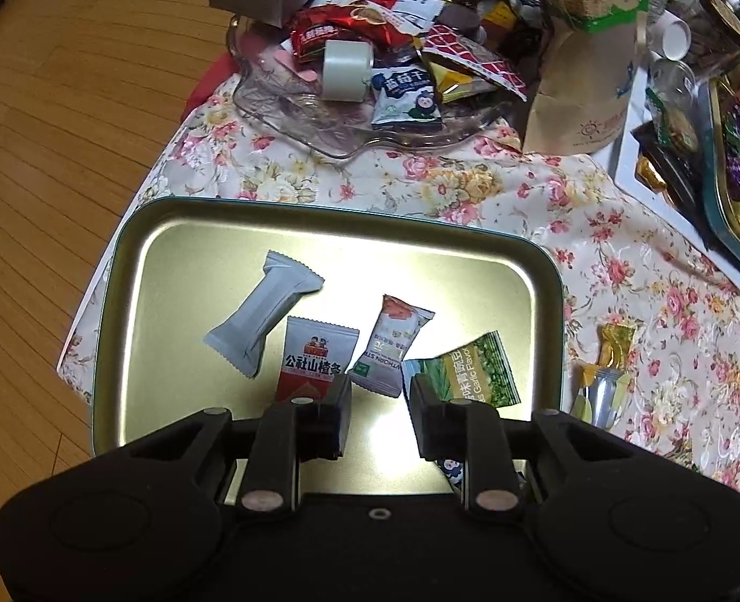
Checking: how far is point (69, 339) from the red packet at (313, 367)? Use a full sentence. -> The 3D distance between point (69, 339) and the red packet at (313, 367) comes to 199 millimetres.
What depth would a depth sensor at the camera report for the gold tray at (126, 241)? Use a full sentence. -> The camera sees the gold tray at (126, 241) at a depth of 229 millimetres.
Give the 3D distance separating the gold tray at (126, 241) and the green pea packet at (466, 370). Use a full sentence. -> distance from the gold tray at (126, 241) to the green pea packet at (466, 370) is roughly 240 millimetres
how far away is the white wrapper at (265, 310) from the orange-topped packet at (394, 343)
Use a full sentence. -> The 3D distance between the orange-topped packet at (394, 343) and the white wrapper at (265, 310) comes to 80 millimetres.
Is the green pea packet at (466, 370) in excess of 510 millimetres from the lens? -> no
